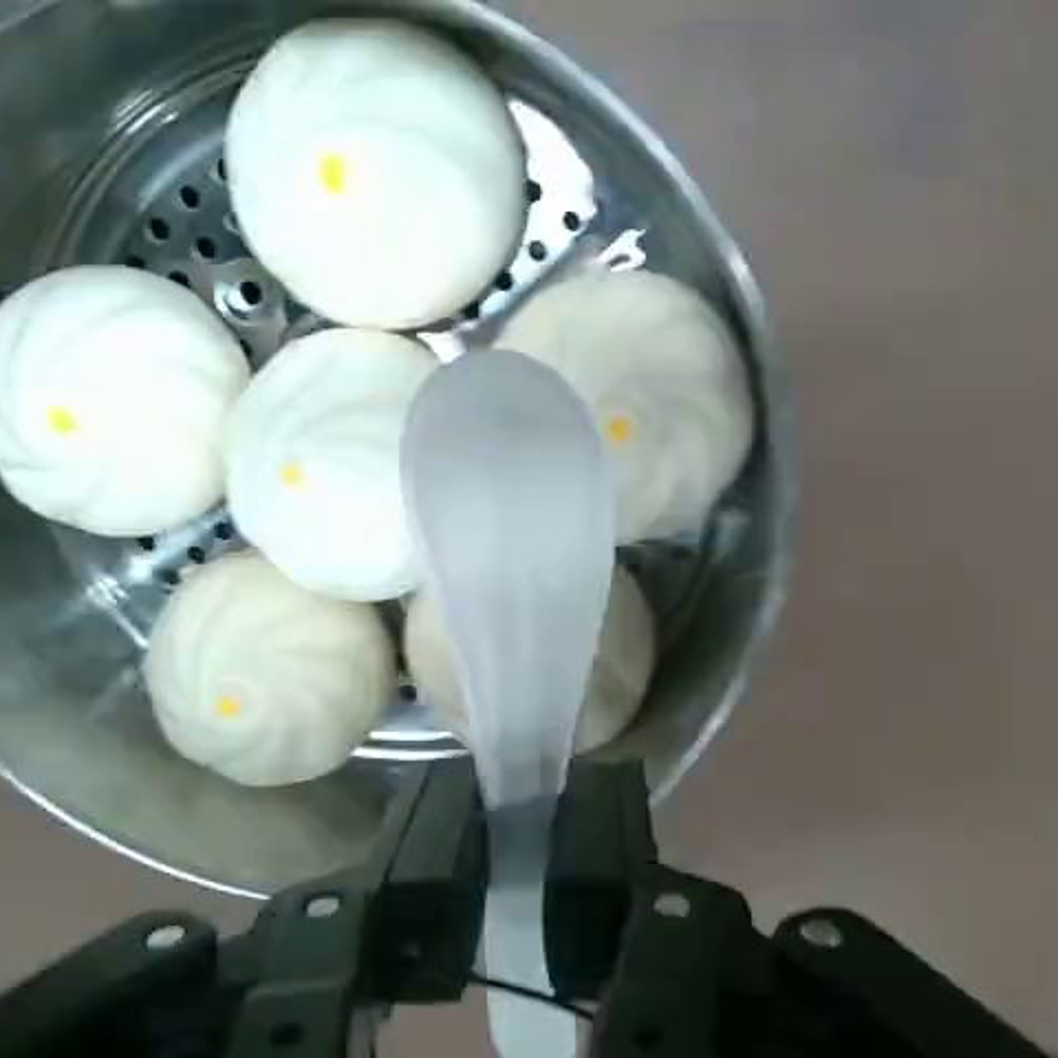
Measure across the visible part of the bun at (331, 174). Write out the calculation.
Real size ≈ 7.7 cm
Edges: (225, 174), (525, 174)
Size in pixels = 525 − 225 = 300 px
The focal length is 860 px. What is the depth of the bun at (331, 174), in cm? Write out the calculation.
Depth = focal length × real size ÷ size in pixels = 860 × 7.7 ÷ 300 = 22.1 cm
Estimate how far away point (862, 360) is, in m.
0.39
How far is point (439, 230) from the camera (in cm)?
21.4
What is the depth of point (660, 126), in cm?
36.5
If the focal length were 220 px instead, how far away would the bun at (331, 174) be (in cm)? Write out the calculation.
Depth = focal length × real size ÷ size in pixels = 220 × 7.7 ÷ 300 = 5.6 cm
